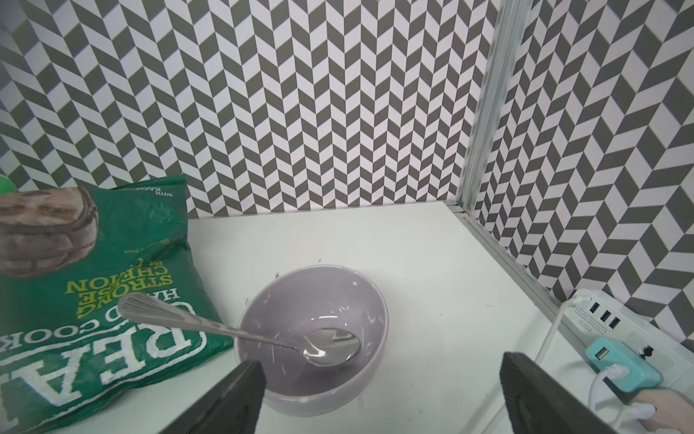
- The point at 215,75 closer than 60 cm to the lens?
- yes
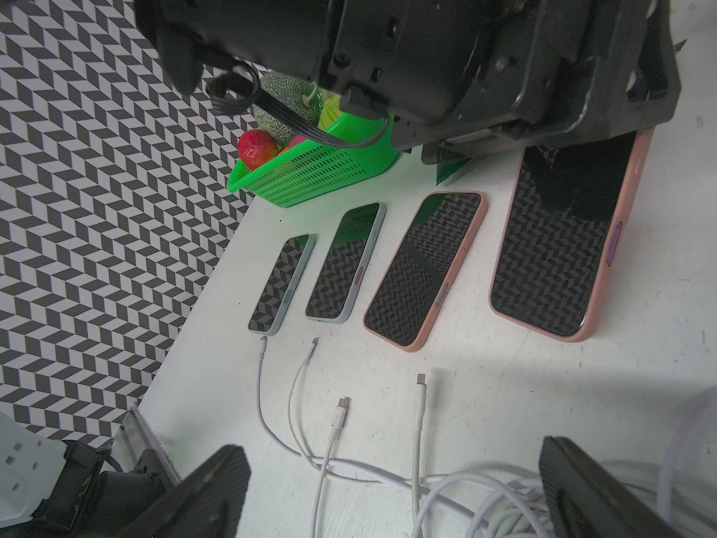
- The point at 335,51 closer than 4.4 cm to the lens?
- no
